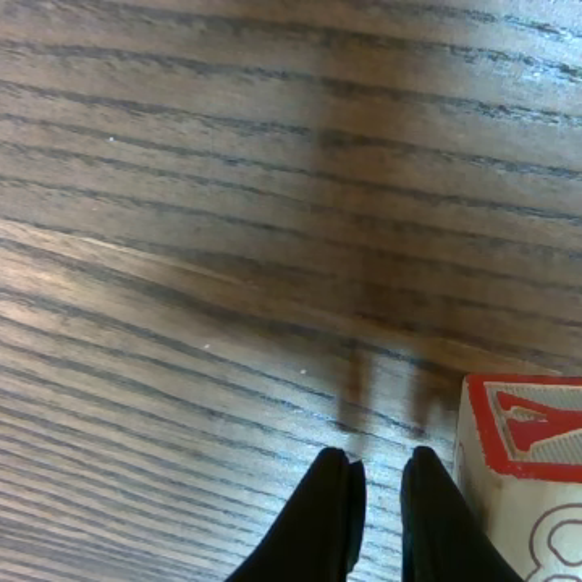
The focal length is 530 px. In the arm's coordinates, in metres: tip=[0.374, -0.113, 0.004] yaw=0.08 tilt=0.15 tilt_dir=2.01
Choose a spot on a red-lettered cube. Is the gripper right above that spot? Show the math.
Red-lettered cube: at (556, 429)
Where the gripper would land: (362, 441)
Gap right in the picture ~ 0.031 m
Gap up in the picture ~ 0.016 m
Picture right, in the arm's axes = (cos(yaw), sin(yaw)) = (cos(0.08), sin(0.08)) = (0.997, 0.080)
Picture up, in the arm's axes = (-sin(yaw), cos(yaw)) = (-0.080, 0.997)
Move = gap right * picture right + gap up * picture up = 0.031 * (0.997, 0.080) + 0.016 * (-0.080, 0.997) = (0.030, 0.018) m
Target = tip + move = (0.374, -0.113) + (0.030, 0.018) = (0.404, -0.095) m
Distance to move = sqrt(0.030**2 + 0.018**2) = 0.035 m
Lined up (within 0.02 m)? 0.035 >= 0.02, so no
